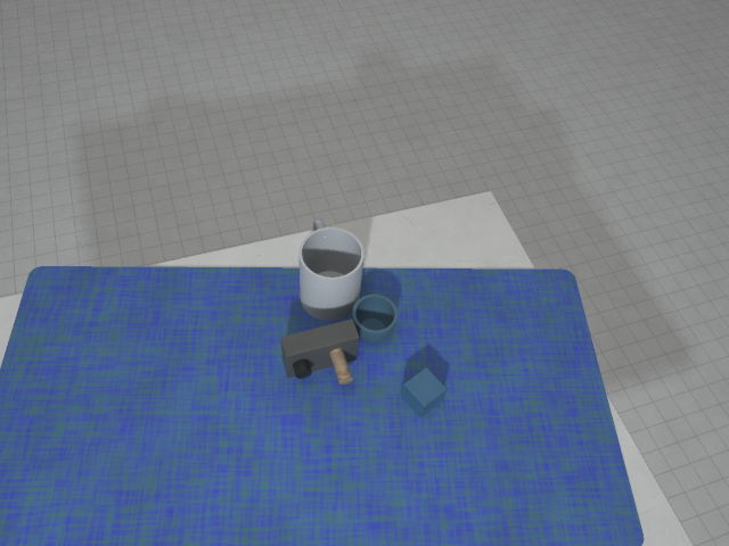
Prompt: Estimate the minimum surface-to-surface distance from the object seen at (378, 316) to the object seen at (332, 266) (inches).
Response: 0.3

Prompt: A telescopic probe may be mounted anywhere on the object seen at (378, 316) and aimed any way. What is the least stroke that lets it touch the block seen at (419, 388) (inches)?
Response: 2.2

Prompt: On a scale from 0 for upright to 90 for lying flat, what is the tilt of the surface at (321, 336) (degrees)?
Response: 90

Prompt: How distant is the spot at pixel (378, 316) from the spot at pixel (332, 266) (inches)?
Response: 3.3

